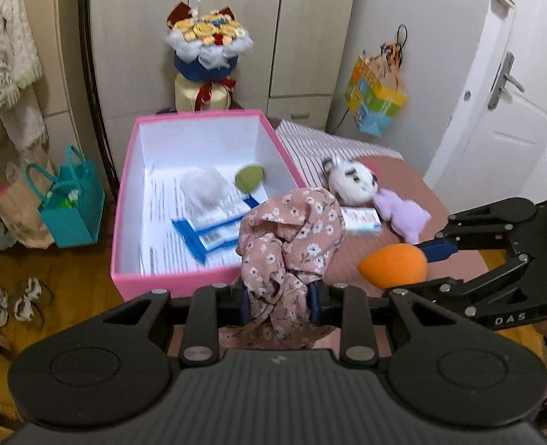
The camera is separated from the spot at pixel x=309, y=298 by 118 mm.
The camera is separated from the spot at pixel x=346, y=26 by 964 mm.
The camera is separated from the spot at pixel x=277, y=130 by 613 mm.
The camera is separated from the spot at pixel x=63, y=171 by 868 mm.
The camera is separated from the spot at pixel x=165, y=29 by 734 mm.
